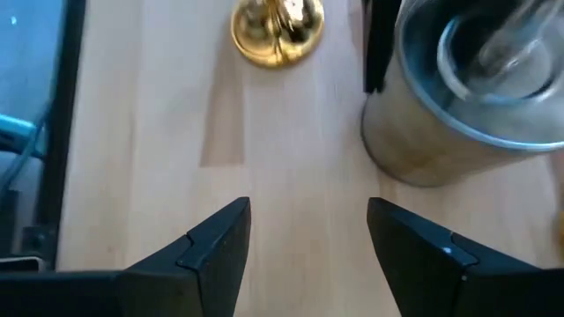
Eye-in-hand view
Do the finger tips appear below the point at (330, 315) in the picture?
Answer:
No
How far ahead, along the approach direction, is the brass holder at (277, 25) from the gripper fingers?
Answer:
Approx. 11.6 centimeters
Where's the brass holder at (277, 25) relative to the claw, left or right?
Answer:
Left
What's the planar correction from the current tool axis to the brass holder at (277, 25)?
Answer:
Left: 1.8 centimeters and up: 7.2 centimeters
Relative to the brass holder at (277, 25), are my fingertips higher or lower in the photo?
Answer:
Lower
